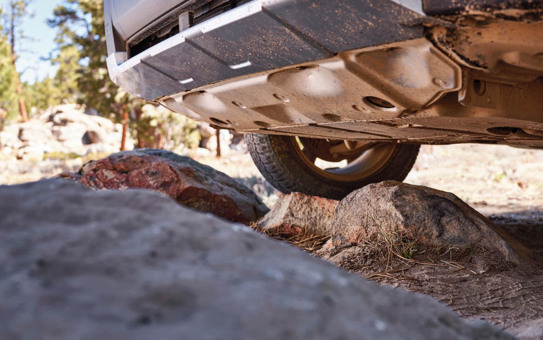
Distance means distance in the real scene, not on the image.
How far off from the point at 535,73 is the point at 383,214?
1046 mm

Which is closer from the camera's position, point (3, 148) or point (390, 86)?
point (390, 86)

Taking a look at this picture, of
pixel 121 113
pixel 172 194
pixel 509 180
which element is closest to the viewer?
pixel 172 194

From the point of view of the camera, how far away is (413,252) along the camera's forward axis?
2256mm

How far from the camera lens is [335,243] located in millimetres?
2499

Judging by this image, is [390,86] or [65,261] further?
[390,86]

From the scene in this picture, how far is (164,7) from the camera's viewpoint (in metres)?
2.03

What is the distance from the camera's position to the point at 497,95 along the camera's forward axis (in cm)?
170

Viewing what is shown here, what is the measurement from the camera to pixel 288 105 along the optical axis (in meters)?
2.14

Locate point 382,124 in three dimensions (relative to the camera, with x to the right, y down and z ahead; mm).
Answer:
(508, -208, 2119)

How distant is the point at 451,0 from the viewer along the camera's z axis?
3.84 feet

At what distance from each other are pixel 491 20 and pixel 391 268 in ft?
4.13

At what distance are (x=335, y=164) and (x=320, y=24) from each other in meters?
13.6

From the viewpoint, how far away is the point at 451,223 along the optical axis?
91.9 inches

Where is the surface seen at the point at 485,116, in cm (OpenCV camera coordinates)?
(80, -20, 175)

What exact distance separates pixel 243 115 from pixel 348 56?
1.01 metres

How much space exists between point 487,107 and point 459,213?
0.84 meters

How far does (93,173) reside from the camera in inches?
129

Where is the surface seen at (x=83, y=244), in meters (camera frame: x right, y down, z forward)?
(-0.34, 0.14, 0.84)

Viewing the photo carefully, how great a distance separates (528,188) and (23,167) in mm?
16907

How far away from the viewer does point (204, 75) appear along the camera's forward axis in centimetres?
210

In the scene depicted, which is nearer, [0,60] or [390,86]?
[390,86]

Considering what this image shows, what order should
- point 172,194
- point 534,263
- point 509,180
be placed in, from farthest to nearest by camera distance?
point 509,180
point 172,194
point 534,263
